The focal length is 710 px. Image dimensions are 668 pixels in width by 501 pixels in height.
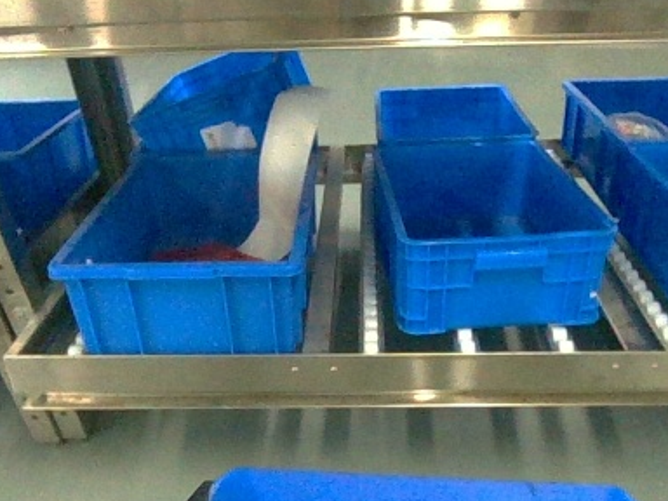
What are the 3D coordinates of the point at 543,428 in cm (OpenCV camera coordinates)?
(41.8, 35.7, 136.9)

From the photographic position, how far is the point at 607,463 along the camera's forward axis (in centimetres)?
129.0

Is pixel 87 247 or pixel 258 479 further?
pixel 87 247

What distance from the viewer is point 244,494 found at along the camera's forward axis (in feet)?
0.226

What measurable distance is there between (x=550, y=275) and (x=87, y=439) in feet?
3.155

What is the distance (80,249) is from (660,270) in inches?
37.95

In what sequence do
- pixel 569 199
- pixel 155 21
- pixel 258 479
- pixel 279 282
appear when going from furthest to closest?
1. pixel 569 199
2. pixel 279 282
3. pixel 155 21
4. pixel 258 479

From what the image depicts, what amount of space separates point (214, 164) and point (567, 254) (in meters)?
0.718

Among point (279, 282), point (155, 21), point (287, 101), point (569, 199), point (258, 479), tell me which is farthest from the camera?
point (287, 101)

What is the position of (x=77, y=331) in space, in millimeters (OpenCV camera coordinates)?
(-431, 137, 1172)

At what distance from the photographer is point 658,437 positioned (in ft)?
4.386

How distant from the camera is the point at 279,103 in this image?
1.384 metres

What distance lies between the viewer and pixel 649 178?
1267 millimetres

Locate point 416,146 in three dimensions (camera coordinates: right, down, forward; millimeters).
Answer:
(160, -198, 1396)

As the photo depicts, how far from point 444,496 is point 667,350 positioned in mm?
1122

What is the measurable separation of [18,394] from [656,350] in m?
1.027

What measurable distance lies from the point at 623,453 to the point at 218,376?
0.800m

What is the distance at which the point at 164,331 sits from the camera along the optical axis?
103.9cm

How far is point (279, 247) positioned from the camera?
1.414 meters

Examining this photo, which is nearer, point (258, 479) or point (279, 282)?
point (258, 479)

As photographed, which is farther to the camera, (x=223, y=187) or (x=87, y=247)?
(x=223, y=187)

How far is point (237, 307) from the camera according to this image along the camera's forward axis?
1.009 meters

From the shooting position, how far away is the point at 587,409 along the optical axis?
1408 millimetres
